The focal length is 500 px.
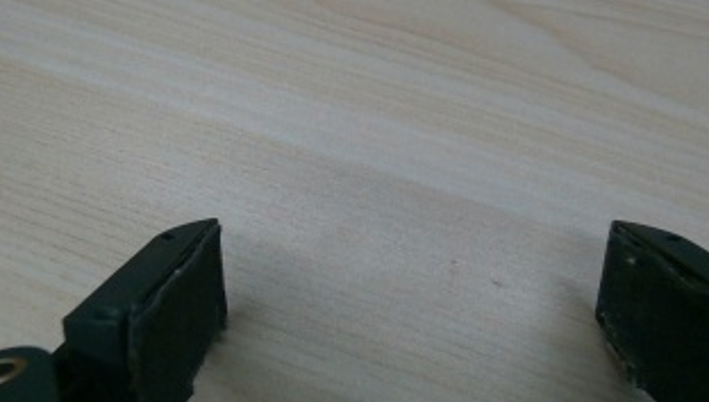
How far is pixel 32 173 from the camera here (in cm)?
12.5

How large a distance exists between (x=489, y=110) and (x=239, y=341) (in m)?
0.086

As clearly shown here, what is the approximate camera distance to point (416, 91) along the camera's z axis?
135 mm

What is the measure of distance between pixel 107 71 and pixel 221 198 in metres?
0.056

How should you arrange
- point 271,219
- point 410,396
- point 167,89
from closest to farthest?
point 410,396
point 271,219
point 167,89

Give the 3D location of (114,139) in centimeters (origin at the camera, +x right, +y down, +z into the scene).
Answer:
(-6.2, -1.6, 13.0)

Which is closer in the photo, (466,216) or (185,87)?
(466,216)

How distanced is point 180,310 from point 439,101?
0.089 meters

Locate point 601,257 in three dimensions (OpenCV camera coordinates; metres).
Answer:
(0.056, 0.013, 0.110)

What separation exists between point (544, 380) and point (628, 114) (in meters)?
0.076

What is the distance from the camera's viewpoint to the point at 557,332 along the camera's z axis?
0.335ft

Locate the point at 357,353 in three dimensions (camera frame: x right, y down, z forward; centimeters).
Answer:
(0.1, 3.2, 10.1)

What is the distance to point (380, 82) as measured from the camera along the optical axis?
137mm

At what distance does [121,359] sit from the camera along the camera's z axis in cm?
6.0

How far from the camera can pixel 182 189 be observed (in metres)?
0.122

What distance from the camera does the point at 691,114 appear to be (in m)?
0.129

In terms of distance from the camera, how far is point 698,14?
0.486 feet

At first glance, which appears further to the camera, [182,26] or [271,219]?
[182,26]

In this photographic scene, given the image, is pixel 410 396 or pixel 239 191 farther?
pixel 239 191

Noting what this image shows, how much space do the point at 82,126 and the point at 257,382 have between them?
0.084 m

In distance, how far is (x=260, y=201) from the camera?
0.393 ft

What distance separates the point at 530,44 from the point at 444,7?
0.028 metres

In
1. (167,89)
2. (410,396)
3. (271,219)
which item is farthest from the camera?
(167,89)
